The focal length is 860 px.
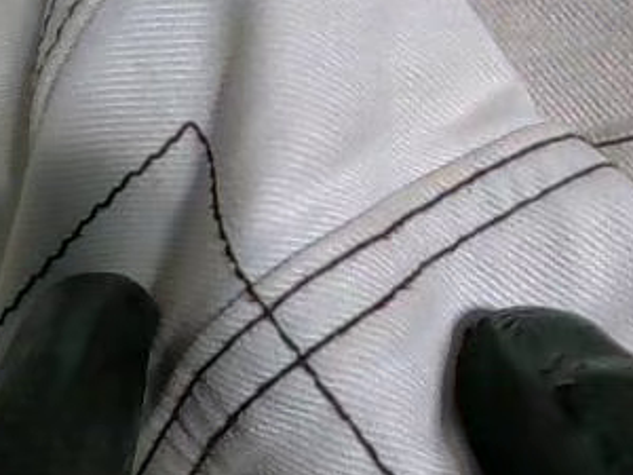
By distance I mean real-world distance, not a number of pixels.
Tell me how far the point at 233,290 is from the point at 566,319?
0.037 meters

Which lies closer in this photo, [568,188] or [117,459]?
[117,459]

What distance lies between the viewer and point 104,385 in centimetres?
8.1

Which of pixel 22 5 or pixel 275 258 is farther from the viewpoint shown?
pixel 22 5

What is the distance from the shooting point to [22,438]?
67 mm

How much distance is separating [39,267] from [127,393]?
0.106 ft

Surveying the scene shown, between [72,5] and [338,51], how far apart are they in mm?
36

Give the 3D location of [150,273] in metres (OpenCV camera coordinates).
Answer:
(-0.021, 0.004, 0.105)

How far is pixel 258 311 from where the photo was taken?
9.6 centimetres

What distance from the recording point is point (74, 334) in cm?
8.5

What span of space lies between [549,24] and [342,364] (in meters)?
0.059

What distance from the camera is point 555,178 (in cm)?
10.7

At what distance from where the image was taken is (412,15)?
11.2cm

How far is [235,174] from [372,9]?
28mm

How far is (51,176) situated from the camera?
0.364 feet

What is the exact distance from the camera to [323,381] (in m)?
0.093

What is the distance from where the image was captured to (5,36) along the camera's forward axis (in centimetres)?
12.9

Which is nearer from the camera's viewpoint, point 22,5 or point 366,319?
point 366,319

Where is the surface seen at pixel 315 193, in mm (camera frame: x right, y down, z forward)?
(0, -5, 101)

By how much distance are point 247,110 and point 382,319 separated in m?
0.030

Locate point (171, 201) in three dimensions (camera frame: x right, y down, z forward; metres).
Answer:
(-0.018, -0.005, 0.106)
